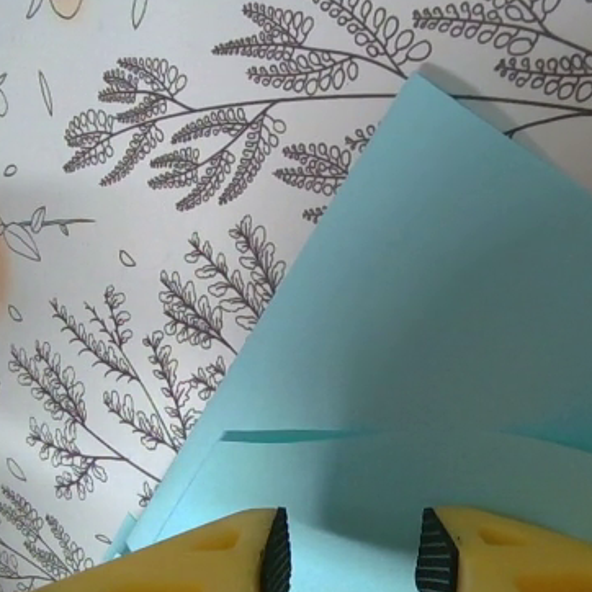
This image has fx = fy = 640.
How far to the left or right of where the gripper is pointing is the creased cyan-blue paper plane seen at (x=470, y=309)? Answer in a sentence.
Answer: Relative to the jaws, the side-to-side position of the creased cyan-blue paper plane seen at (x=470, y=309) is 1.4 cm to the right.
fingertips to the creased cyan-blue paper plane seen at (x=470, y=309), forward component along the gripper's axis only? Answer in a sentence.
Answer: Looking down the gripper's axis, the fingertips are behind the creased cyan-blue paper plane seen at (x=470, y=309) by 0.7 cm.
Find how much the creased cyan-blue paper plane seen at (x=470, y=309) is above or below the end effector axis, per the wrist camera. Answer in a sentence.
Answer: The vertical component of the creased cyan-blue paper plane seen at (x=470, y=309)'s offset from the gripper axis, in the wrist image, is 3.4 cm up.
